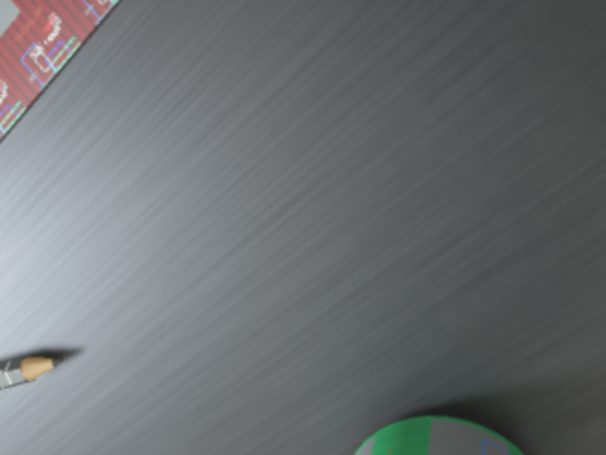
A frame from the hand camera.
Please compute the straight-line distance between point (39, 335) and point (388, 400). Measure in inches. Round it.
Answer: 5 inches
hey which is further back, point (460, 6) or point (261, 265)
Answer: Point (261, 265)
Estimate the real-world distance between point (460, 6) and point (204, 49). Measure in inches. Round it.
Answer: 3 inches
From this vantage point, how far off is point (39, 335) (inches)? Round it.
Answer: 10 inches
Distance of point (388, 36) from the lens (inches)? Round it.
Answer: 8 inches
Let me know the depth of point (388, 400). Measure in inches. Round it.
Answer: 9 inches
Please compute the straight-line distance between point (261, 265) and point (575, 100). Measure in inches. Round it.
Answer: 4 inches
